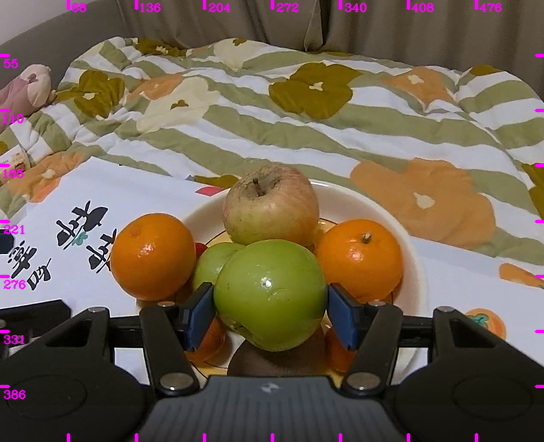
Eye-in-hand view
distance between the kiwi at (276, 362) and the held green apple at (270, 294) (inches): 2.6
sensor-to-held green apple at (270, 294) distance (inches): 4.7
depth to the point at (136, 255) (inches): 7.0
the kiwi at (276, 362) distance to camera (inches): 6.3
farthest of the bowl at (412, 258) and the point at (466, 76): point at (466, 76)
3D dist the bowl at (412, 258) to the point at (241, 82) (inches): 33.8
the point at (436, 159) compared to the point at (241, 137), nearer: point at (436, 159)
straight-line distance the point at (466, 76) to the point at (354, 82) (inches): 17.1
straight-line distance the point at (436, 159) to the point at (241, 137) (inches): 17.5
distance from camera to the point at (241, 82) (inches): 35.8
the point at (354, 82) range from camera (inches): 29.7
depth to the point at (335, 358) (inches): 6.7
